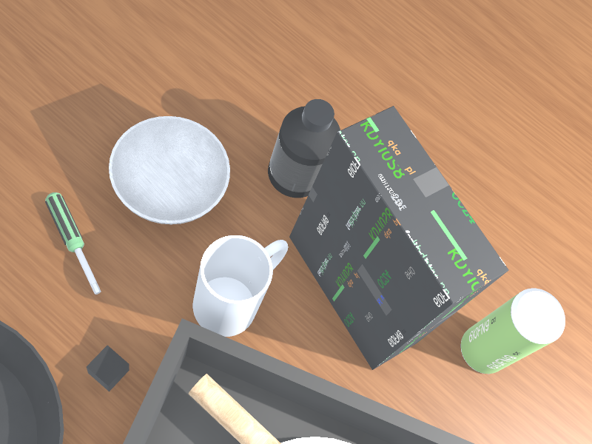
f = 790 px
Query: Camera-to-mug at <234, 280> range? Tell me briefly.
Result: 32.2 in.
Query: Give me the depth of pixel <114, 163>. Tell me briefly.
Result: 32.3 in, roughly.
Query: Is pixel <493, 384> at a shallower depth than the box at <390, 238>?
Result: Nope.
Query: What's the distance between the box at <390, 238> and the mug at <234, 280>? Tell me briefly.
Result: Roughly 9.0 in.
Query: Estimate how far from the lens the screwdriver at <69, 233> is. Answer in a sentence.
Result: The depth is 31.2 in.
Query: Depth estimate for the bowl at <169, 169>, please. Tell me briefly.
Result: Somewhere near 33.6 in.
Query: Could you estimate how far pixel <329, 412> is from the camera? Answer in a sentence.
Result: It's about 30.0 in away.
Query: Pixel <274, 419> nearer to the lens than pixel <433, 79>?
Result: Yep.
